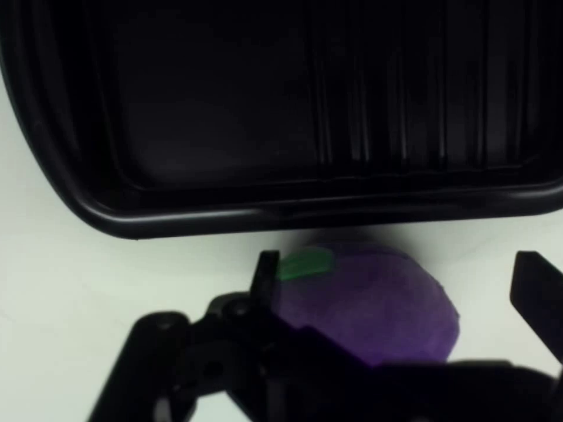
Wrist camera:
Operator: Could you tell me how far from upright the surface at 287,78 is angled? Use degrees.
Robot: 89 deg
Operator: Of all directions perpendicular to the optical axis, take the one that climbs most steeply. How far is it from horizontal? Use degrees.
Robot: 17 deg
